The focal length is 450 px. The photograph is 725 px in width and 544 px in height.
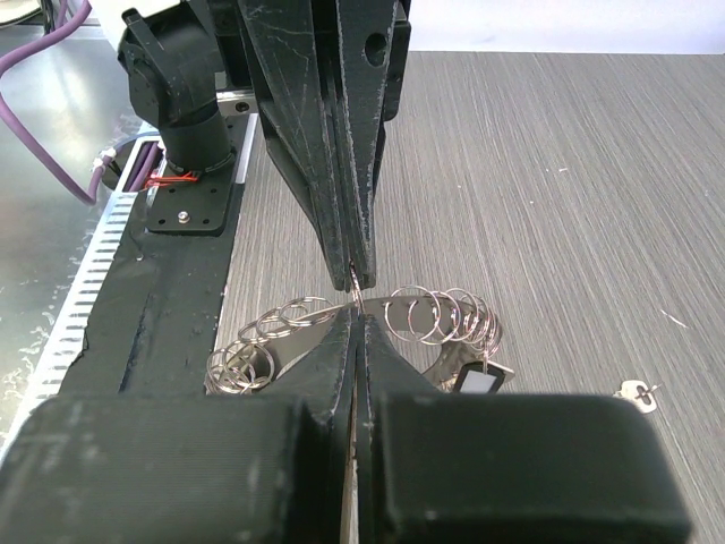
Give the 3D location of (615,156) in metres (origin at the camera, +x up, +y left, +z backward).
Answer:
(0.124, -0.273, -0.477)

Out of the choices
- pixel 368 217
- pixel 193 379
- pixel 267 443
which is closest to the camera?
pixel 267 443

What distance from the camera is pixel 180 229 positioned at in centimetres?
39.4

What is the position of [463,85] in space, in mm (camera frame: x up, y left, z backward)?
(232, -125, -552)

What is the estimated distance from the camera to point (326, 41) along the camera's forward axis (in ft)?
0.43

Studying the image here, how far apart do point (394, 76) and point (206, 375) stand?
245 mm

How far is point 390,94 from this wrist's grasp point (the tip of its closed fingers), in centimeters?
10.1

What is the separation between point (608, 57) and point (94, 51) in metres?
0.69

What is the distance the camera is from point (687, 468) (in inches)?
11.52

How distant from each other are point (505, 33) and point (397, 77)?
1.840 ft

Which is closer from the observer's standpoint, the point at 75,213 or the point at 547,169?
the point at 75,213

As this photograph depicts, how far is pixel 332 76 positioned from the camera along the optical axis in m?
0.14

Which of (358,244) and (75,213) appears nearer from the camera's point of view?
(358,244)

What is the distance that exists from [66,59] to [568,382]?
2.265 feet

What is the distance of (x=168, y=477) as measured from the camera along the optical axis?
3.1cm

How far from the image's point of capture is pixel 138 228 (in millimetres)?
401

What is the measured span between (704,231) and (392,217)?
0.30 metres

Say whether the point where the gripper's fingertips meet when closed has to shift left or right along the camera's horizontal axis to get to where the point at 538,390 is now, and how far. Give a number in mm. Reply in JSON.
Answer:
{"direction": "right", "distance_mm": 130}

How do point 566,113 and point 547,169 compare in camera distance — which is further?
point 566,113

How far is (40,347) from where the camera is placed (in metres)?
0.33

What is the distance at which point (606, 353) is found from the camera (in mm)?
341

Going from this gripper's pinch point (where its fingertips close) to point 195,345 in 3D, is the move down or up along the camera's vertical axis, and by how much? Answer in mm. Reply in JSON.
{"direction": "down", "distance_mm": 38}

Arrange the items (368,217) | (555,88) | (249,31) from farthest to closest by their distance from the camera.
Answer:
(555,88) > (368,217) > (249,31)

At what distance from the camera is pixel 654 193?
1.465ft

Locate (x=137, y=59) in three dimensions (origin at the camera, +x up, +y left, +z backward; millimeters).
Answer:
(162, 174, -336)

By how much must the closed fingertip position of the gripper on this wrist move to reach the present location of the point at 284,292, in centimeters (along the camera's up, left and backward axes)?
(0.0, 6.3, -21.8)

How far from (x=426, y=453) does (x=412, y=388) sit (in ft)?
0.18
